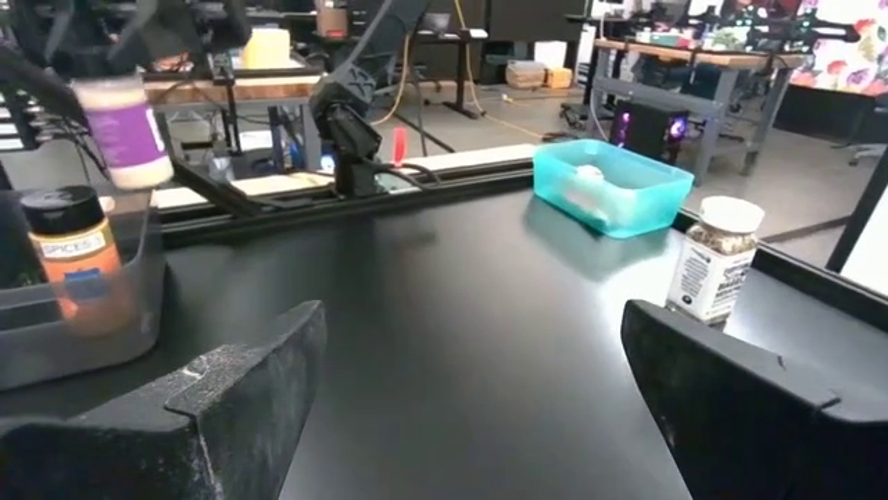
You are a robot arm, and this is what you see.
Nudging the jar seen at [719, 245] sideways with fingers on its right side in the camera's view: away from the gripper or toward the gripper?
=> toward the gripper
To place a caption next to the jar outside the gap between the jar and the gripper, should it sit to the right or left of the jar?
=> right
